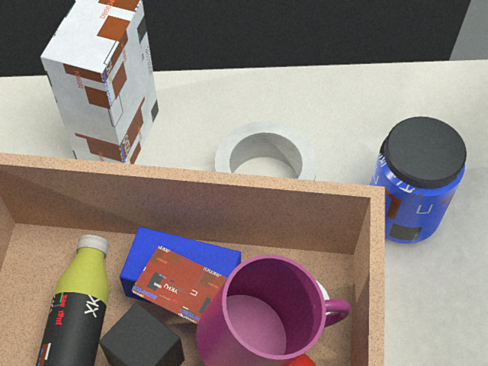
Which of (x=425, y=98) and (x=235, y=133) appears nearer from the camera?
(x=235, y=133)

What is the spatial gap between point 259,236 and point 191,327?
0.113m

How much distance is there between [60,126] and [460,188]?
1.487 feet

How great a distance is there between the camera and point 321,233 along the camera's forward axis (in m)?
0.729

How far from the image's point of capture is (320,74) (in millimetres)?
890

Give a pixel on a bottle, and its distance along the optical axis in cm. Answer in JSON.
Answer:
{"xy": [78, 308], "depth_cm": 67.6}

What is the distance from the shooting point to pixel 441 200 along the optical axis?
698 millimetres

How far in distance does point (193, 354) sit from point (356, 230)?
0.197 metres

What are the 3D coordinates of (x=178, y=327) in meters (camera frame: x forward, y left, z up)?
(0.719, 0.063, -0.140)

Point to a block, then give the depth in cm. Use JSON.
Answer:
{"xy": [141, 341], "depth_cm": 64.6}

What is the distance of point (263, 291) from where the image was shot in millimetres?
640

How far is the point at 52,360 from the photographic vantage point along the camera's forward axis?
0.650 meters

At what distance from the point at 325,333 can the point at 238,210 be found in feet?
0.484

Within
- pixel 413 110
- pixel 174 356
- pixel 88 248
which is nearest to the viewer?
pixel 174 356

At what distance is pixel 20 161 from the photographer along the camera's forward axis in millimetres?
679

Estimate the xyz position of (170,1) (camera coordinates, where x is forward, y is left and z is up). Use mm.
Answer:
(1212, 120, 297)

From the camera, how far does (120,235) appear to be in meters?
0.771

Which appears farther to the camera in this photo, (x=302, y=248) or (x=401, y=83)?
(x=401, y=83)

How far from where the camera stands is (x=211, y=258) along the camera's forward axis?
0.705 meters
